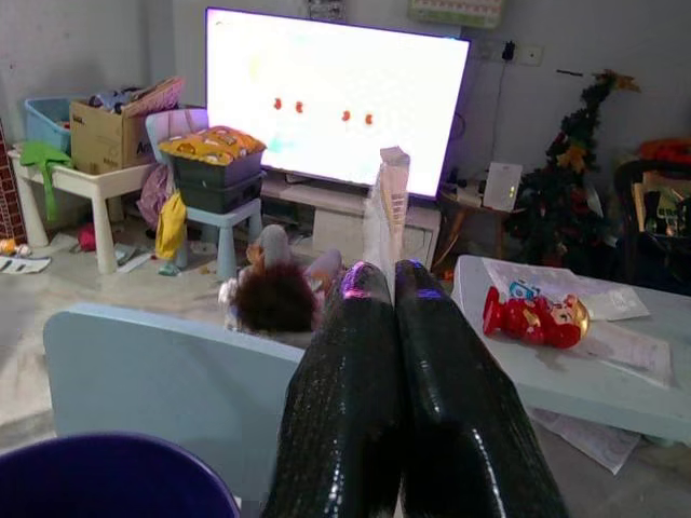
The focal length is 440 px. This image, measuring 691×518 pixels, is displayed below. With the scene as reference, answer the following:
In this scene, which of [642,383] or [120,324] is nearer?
[120,324]

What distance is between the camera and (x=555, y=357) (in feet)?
2.65

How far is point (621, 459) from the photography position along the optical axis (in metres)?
1.19

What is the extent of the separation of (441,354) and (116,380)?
0.53m

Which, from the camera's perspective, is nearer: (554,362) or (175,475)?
(175,475)

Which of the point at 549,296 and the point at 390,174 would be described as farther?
the point at 549,296

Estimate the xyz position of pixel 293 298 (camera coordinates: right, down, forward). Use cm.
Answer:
(-11.7, 9.9, 96.4)

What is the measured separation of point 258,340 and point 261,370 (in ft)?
0.10

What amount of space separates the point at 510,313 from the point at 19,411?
1.21 meters

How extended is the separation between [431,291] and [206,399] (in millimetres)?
461

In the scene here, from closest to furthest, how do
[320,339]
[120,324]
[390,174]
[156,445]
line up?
1. [320,339]
2. [390,174]
3. [156,445]
4. [120,324]

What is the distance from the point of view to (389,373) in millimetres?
62

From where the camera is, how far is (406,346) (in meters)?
0.07

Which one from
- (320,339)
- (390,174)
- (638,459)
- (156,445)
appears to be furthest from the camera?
(638,459)

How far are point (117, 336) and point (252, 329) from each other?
0.48m

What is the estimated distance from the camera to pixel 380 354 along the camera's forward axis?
0.210ft

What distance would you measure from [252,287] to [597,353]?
0.70m

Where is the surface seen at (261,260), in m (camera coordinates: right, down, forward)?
(-0.241, 0.022, 1.255)

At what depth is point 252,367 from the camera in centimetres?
46.0

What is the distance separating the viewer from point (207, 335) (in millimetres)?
466

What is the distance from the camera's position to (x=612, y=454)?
1.20 metres

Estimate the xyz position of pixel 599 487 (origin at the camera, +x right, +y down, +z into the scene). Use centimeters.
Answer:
(63.2, 58.6, 110.6)

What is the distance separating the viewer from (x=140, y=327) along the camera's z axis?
47.2cm
